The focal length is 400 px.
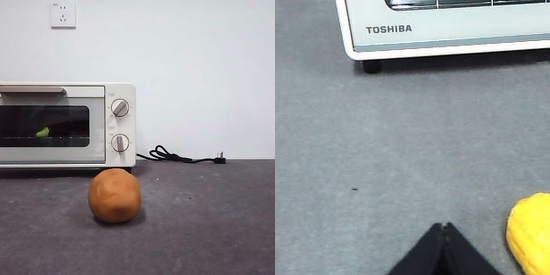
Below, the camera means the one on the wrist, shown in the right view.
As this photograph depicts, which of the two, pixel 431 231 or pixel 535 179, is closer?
pixel 431 231

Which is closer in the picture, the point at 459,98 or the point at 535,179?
the point at 535,179

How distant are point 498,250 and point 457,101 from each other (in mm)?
168

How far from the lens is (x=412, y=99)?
1.258 feet

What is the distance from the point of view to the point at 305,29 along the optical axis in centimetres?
52.7

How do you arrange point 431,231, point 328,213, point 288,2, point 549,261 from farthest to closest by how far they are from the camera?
point 288,2, point 328,213, point 549,261, point 431,231

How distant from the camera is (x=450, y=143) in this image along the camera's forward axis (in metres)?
0.328

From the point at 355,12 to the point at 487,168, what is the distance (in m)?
0.183

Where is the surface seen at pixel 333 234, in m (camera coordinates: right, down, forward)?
(-0.051, 0.063, 0.263)

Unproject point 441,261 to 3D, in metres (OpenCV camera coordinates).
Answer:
(0.008, 0.033, 0.107)

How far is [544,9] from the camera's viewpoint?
376 millimetres

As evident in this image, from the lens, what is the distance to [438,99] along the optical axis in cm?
38.1

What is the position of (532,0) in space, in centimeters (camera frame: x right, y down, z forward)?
(11.1, -12.7, 37.5)

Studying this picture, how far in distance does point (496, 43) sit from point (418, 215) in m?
0.199

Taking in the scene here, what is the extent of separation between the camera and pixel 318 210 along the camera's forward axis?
281 mm

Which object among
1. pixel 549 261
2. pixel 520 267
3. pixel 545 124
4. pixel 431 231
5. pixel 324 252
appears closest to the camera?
pixel 431 231

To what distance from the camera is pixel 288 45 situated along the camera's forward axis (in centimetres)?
49.1

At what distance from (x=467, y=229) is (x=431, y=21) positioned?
0.206m

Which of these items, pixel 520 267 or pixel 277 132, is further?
pixel 277 132

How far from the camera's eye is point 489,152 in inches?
12.44

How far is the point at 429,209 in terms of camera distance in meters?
0.274

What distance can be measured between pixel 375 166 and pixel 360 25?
141 millimetres

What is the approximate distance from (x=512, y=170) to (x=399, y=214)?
92 millimetres
